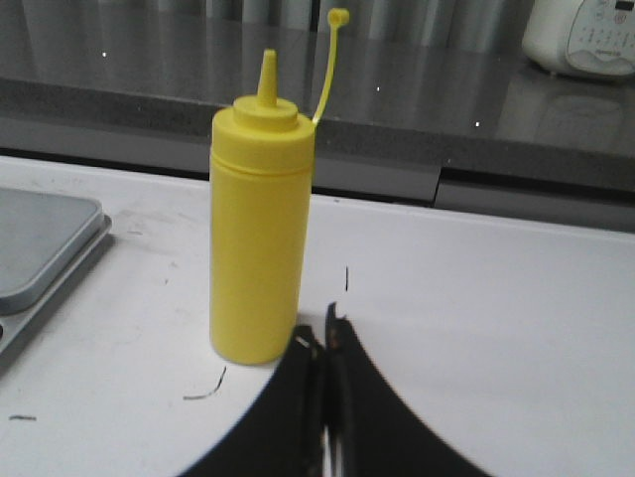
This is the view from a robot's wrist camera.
### Compute the x-y correction (tool frame, no approach) needed to point the gripper at the bottle near (x=263, y=141). [centimeters] Format: JSON Positive means left and up.
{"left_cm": 3.2, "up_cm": 2.1}

### How far does the scale near (x=50, y=231) sit from the gripper fingertips, in centimeters? Format: JSON
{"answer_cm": 35.6}

